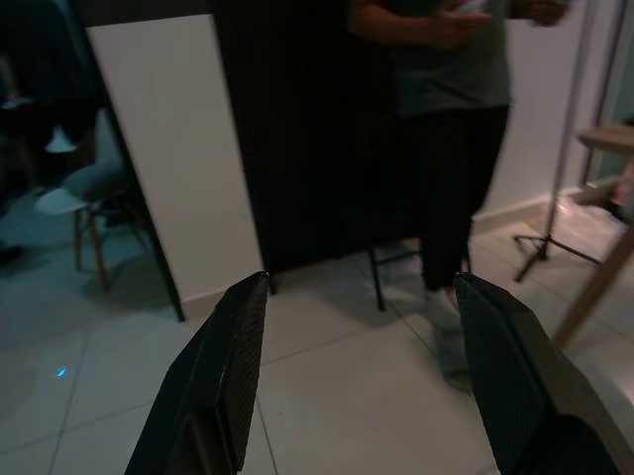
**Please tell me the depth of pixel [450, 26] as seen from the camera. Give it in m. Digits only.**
0.869

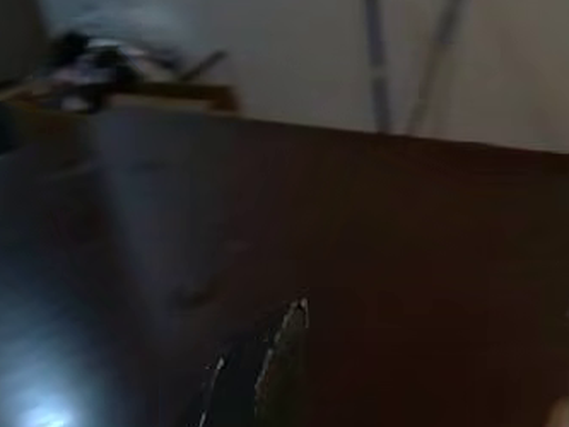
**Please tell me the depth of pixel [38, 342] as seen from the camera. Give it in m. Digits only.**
0.481

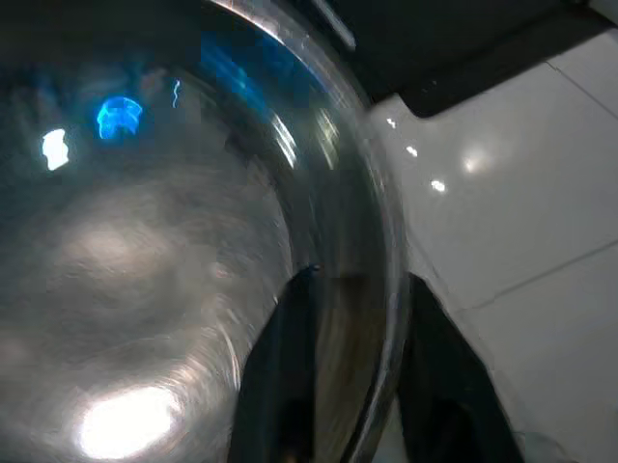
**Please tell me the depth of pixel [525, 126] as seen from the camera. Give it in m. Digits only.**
0.902

